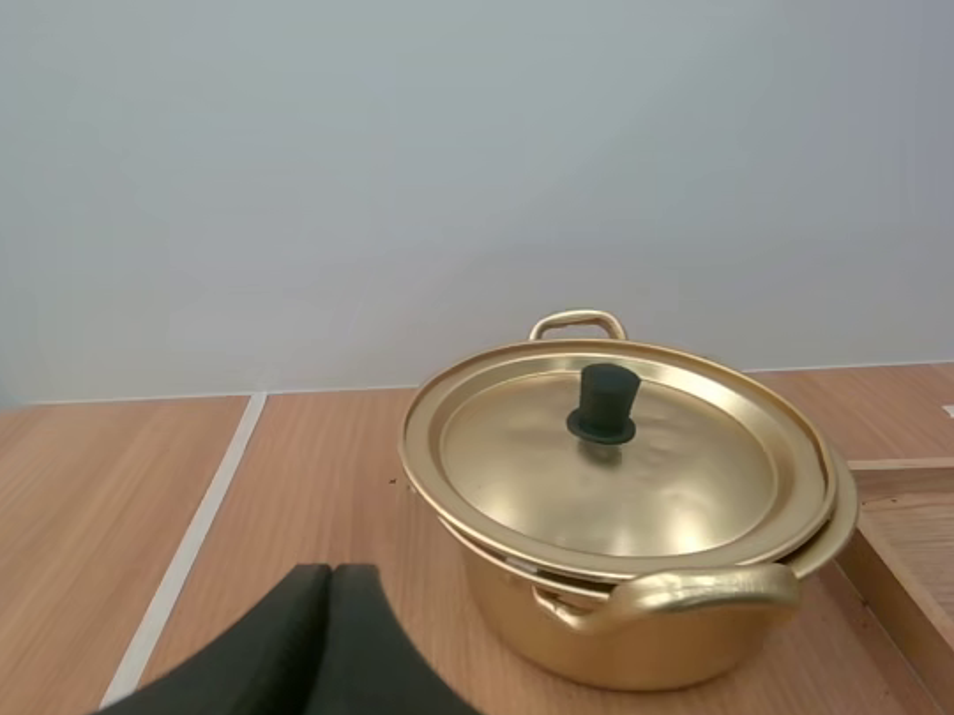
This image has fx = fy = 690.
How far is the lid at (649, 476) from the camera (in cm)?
28.4
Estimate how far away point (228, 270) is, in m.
0.46
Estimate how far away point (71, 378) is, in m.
0.51
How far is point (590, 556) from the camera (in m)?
0.22
